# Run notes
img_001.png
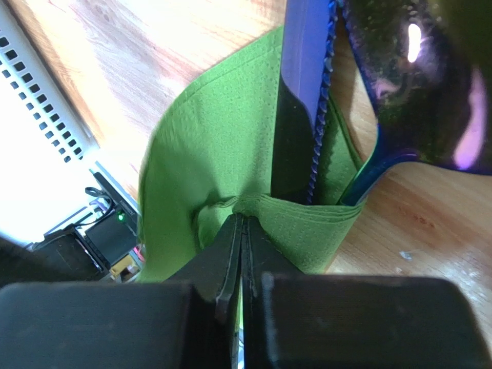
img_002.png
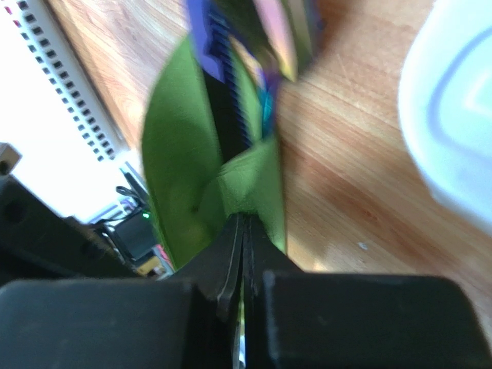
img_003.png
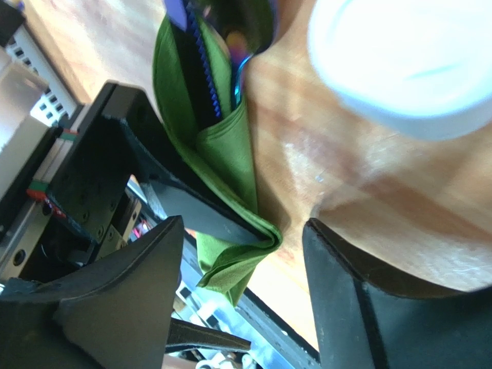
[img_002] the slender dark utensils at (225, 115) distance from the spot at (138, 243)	41cm
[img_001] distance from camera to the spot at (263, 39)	8cm
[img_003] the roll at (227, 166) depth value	15cm
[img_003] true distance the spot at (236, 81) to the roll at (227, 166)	5cm
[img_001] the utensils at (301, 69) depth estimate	7cm
